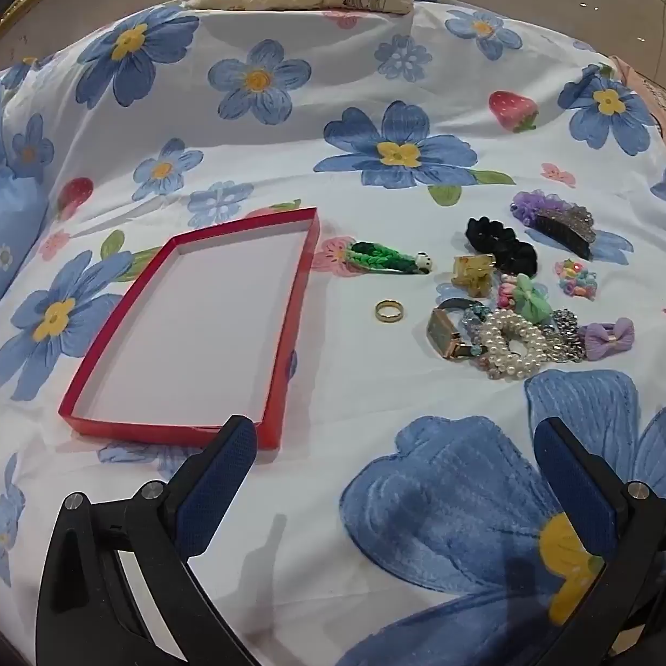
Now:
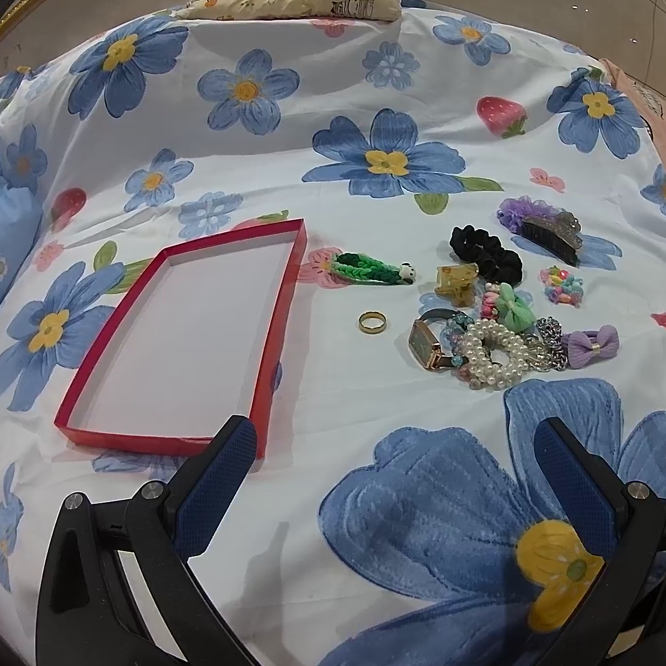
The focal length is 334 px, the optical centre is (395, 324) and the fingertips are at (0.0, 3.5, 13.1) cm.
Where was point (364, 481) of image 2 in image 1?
[387, 471]
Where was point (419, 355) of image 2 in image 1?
[437, 345]
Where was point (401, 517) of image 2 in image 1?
[424, 508]
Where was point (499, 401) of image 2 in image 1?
[520, 391]
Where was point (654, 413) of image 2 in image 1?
out of view
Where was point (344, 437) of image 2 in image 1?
[362, 426]
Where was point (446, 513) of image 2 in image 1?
[469, 504]
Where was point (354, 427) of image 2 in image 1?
[373, 416]
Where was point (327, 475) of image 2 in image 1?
[346, 466]
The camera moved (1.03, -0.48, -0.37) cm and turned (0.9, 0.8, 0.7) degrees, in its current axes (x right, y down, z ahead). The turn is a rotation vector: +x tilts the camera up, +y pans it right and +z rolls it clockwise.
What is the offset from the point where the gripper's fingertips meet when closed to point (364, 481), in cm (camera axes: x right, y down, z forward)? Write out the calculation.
Match in image 1: (387, 471)
Lens distortion: too large to triangulate
Depth by eye: about 15.0 cm
Right of the camera: about -1.5 cm
Down from the camera: about 7.7 cm
Offset = (right, down, depth) - fingertips = (-1.5, 7.7, 15.0) - (0.0, 3.5, 13.1) = (-1.5, 4.2, 1.9) cm
Is that point where the fingertips would close? no
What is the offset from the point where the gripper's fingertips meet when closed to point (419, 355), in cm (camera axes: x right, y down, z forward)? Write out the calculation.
Match in image 1: (437, 345)
Lens distortion: small
Corrected for the turn = (437, 345) rotated by (-0.9, -0.8, -0.7) degrees = (433, 350)
Disparity in x = 433 - 419 = 14 px
Pixels from centre = 433 - 395 = 38 px
Depth = (focal length * move right - pixels from centre * move ahead) / disparity = (334 * 1.03 - 38 * (-0.37)) / 14 = (344.02 - (-14.06)) / 14 = 358.08 / 14 = 25.6 cm
Right of the camera = (x - centre x) * depth / focal length = (419 - 395) * 25.6 / 334 = 1.8 cm
Down from the camera = (y - centre y) * depth / focal length = (355 - 324) * 25.6 / 334 = 2.4 cm
Offset = (right, down, depth) - fingertips = (1.8, 2.4, 25.6) - (0.0, 3.5, 13.1) = (1.8, -1.1, 12.5) cm
Is that point where the fingertips would close? no
